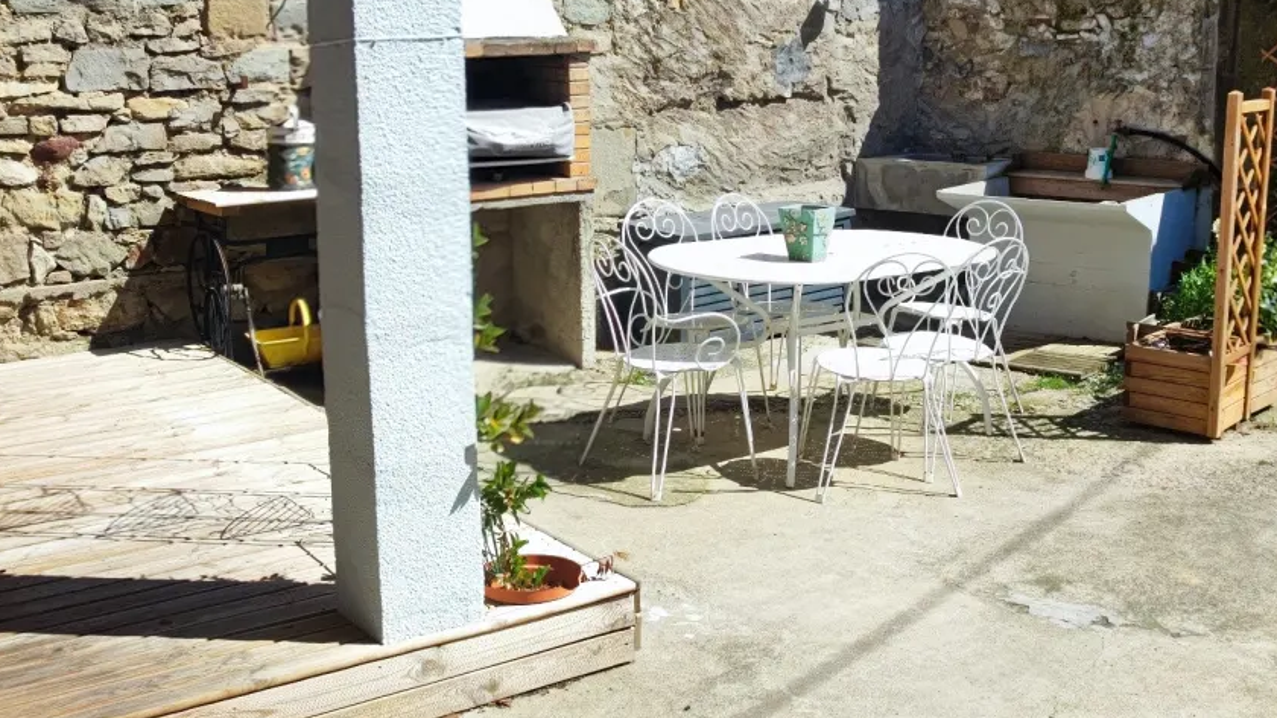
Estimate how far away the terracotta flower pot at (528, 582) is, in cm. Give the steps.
Endpoints: (486, 580), (584, 579)
Actual size ≈ 22.5 cm
Size in pixels = sqrt((584 - 486)^2 + (580 - 579)^2) = 98 px
Focal length ≈ 1550 px
Depth = focal length * actual size / size in pixels = 1550 * 22.5 / 98 = 355.9 cm
